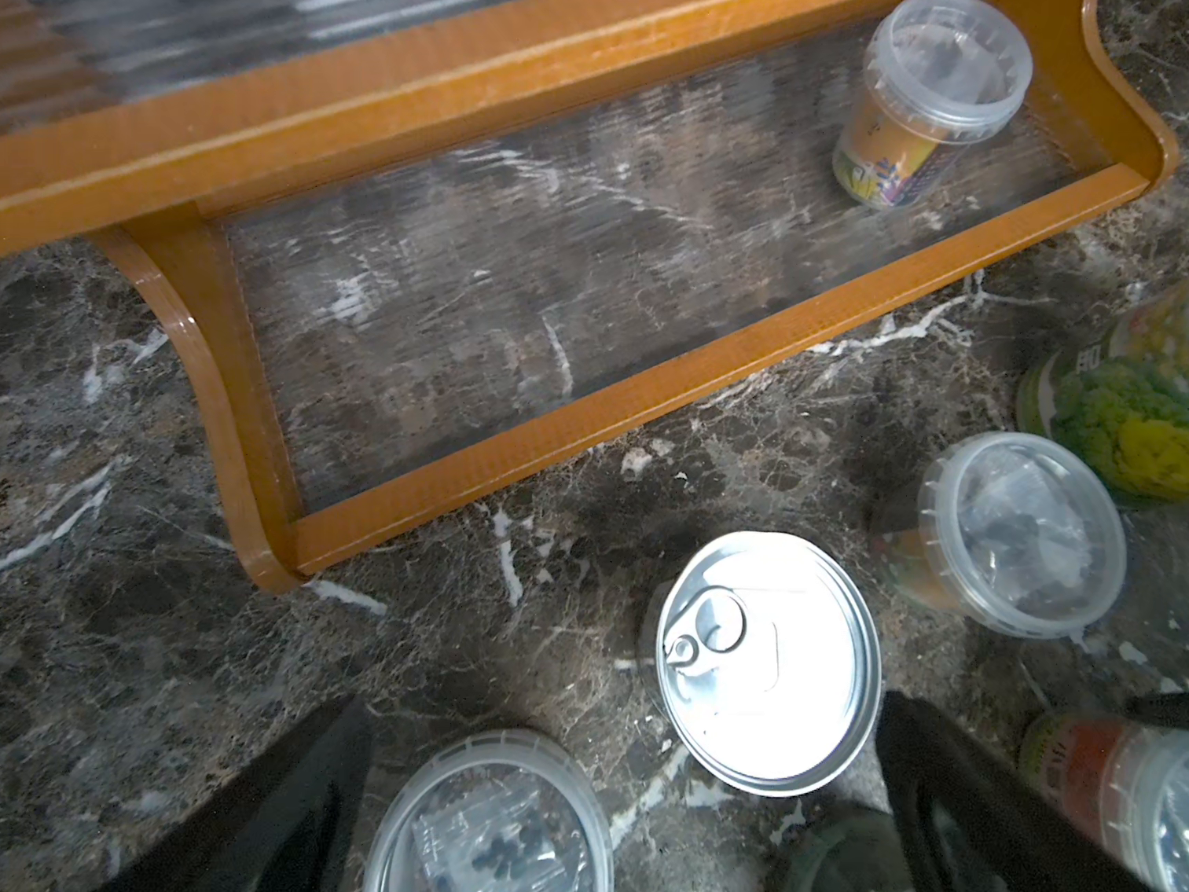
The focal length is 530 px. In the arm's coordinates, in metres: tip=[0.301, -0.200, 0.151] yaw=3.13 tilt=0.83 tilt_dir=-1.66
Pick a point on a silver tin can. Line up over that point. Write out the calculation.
Silver tin can: pixel (761, 638)
Spot straight below the gripper: (597, 672)
Gap right in the image ≈ 0.052 m
Gap up in the image ≈ 0.013 m
Image right, in the arm's axes = (cos(yaw), sin(yaw)) = (cos(3.13), sin(3.13)) = (-1.000, 0.012)
Image up, in the arm's axes = (-sin(yaw), cos(yaw)) = (-0.012, -1.000)
Move = gap right * image right + gap up * image up = 0.052 * (-1.000, 0.012) + 0.013 * (-0.012, -1.000) = (-0.052, -0.012) m
Goal = tip + move = (0.301, -0.200) + (-0.052, -0.012) = (0.249, -0.212) m
Distance to move = sqrt((-0.052)^2 + (-0.012)^2) = 0.053 m
Lined up before the move (within 0.02 m)? 0.053 >= 0.02, so no
